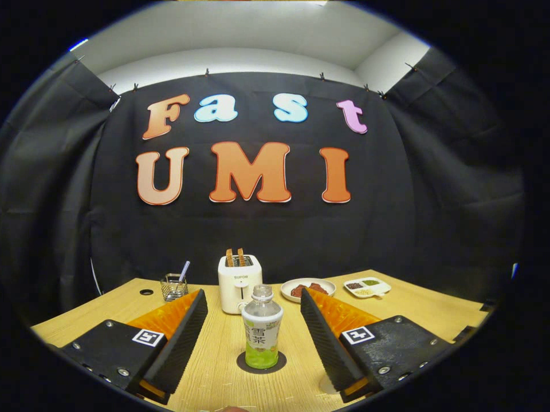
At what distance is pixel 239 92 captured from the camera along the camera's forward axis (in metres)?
0.87

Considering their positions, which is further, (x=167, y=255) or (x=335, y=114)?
(x=335, y=114)

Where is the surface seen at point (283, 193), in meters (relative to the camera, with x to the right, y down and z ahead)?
(0.038, -0.062, 0.788)

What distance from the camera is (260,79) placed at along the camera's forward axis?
92.2 centimetres

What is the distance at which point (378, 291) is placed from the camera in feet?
1.64

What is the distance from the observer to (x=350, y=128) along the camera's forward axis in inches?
37.21

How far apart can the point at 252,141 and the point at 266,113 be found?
0.711 ft

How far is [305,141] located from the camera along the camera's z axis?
0.85 metres

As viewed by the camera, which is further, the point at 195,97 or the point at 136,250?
the point at 195,97

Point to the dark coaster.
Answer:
(278, 364)

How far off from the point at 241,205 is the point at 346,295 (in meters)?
0.56

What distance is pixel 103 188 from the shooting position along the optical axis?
0.64m

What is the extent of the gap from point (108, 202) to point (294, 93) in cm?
122.6

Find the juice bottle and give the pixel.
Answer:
[261,335]

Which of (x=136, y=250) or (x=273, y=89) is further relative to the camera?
(x=273, y=89)

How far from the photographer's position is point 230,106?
837mm

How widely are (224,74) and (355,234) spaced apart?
4.454ft

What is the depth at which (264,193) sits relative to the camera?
30.42 inches

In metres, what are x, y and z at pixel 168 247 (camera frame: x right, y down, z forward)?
(-0.455, 0.205, 0.699)
